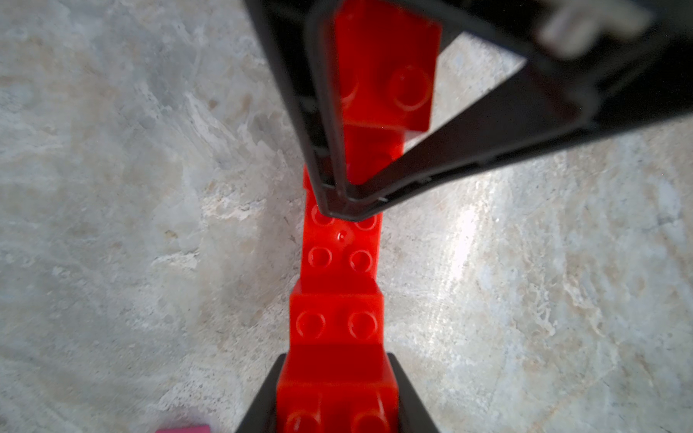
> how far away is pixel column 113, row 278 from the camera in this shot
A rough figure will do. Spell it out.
fourteen centimetres
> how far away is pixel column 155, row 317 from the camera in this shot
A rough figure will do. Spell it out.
fourteen centimetres
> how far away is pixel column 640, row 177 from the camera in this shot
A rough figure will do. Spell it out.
fifteen centimetres
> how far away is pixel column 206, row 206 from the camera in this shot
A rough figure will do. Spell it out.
fourteen centimetres
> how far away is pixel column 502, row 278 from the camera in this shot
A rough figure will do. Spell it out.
fifteen centimetres
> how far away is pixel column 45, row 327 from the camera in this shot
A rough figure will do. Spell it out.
fourteen centimetres
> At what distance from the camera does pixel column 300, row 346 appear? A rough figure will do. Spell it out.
eight centimetres
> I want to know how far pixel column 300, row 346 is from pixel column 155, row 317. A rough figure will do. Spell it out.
eleven centimetres
